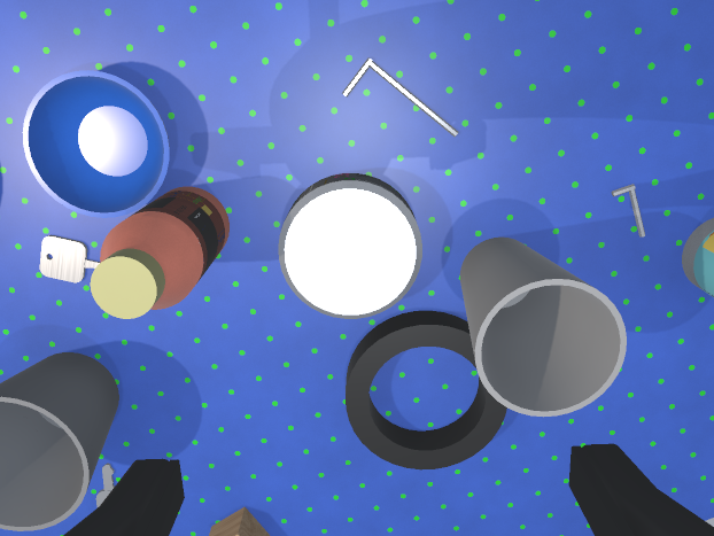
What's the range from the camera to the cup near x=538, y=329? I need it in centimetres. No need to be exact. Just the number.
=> 37
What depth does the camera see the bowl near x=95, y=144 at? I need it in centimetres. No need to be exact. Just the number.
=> 38
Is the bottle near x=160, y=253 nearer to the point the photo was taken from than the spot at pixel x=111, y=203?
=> Yes
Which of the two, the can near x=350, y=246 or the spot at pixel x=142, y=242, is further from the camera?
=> can near x=350, y=246
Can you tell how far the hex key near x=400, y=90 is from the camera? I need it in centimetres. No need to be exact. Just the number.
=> 37
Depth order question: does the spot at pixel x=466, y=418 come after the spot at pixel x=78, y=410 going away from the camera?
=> Yes
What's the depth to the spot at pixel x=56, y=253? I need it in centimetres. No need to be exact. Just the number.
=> 40
